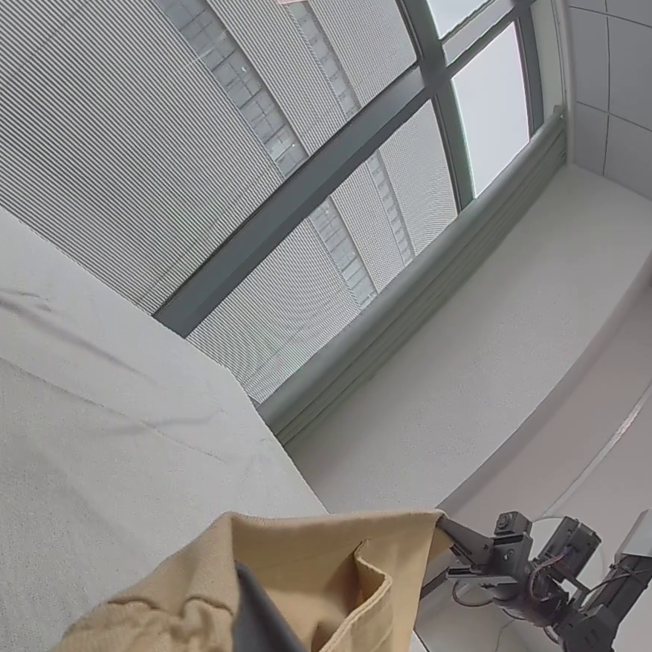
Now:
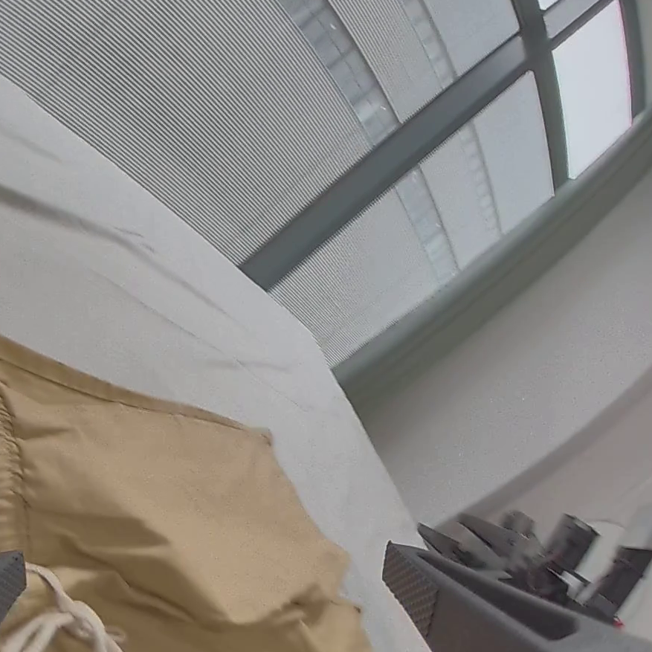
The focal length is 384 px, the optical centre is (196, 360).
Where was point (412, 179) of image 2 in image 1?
[324, 210]
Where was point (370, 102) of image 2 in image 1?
[281, 140]
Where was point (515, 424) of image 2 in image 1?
[448, 438]
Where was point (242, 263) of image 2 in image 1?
[157, 310]
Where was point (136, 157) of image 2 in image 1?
[41, 208]
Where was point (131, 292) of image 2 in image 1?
[19, 362]
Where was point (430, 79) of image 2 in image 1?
[336, 114]
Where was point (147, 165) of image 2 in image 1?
[53, 215]
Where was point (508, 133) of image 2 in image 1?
[412, 160]
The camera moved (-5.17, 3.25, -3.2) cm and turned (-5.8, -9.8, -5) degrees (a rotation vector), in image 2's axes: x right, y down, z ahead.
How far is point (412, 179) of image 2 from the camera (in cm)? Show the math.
Same point in image 1: (324, 210)
Lens distortion: too large to triangulate
Estimated depth ~ 132.2 cm
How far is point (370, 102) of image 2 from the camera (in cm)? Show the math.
Same point in image 1: (281, 140)
Lens distortion: too large to triangulate
Estimated depth ~ 117.4 cm
